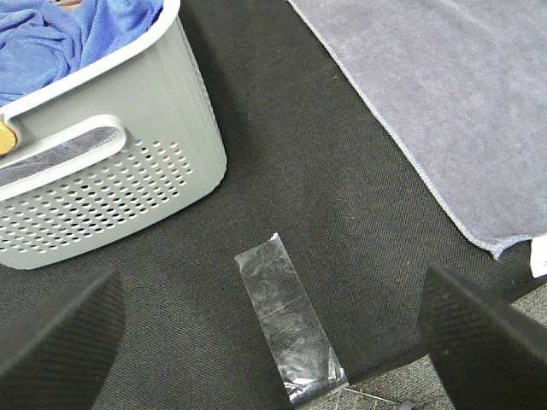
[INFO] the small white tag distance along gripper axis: 19.4 cm.
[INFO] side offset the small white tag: Right 21.7 cm.
